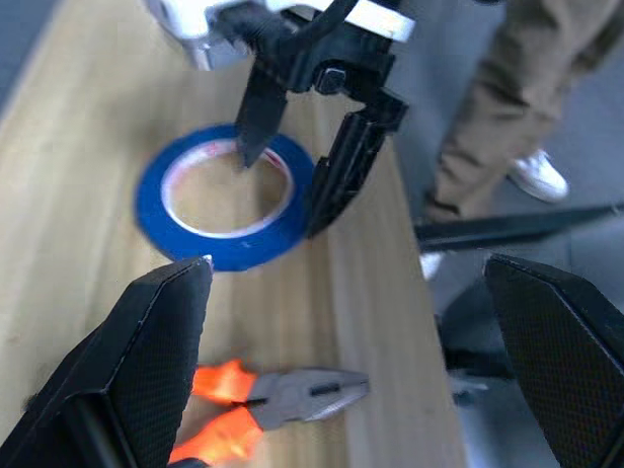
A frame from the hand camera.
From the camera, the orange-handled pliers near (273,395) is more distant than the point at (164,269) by 9.3 centimeters.
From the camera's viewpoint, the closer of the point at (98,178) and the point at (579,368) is the point at (579,368).
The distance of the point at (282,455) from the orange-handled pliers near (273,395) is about 2.5 centimeters.
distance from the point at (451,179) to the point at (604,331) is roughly 92.0 centimeters
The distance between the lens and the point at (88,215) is 23.9 centimeters.
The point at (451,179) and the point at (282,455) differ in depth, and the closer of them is the point at (282,455).
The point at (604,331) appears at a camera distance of 6.4 centimeters.
